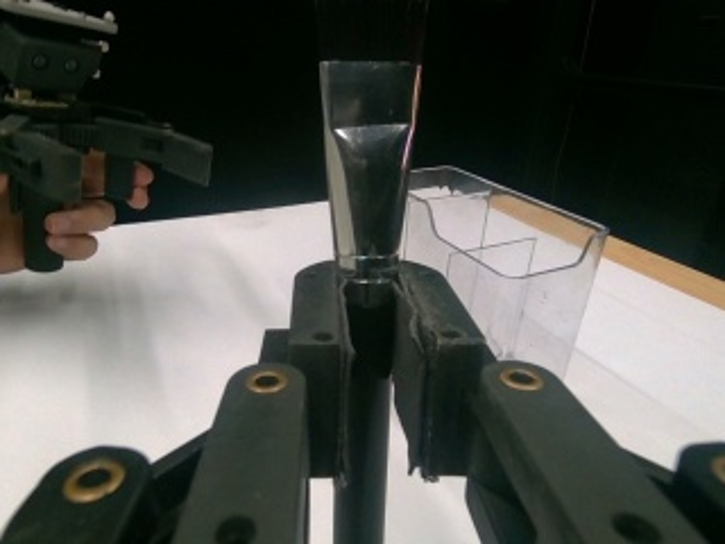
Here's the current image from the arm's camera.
Taking 10 centimetres as the threshold, is the organizer at (506, 257) beyond it from the camera? Reply YES or NO. YES
What's the distance from my viewpoint to the surface at (35, 128)? (Unit: cm) around 24.5 centimetres
Which is farther from the spot the photo was taken from, the surface at (669, 39) or the surface at (139, 502)? the surface at (669, 39)
please estimate depth for the surface at (497, 456)
(Unit: cm) around 6.6 centimetres
Find the distance between the surface at (714, 377) and the camera. (Unit: cm) around 31.3 centimetres
Can you tell how far the surface at (710, 289) is from the camera? (Unit: cm) around 46.4 centimetres
Is the surface at (519, 259) more distant from the camera than 60 centimetres? Reply YES or NO. NO
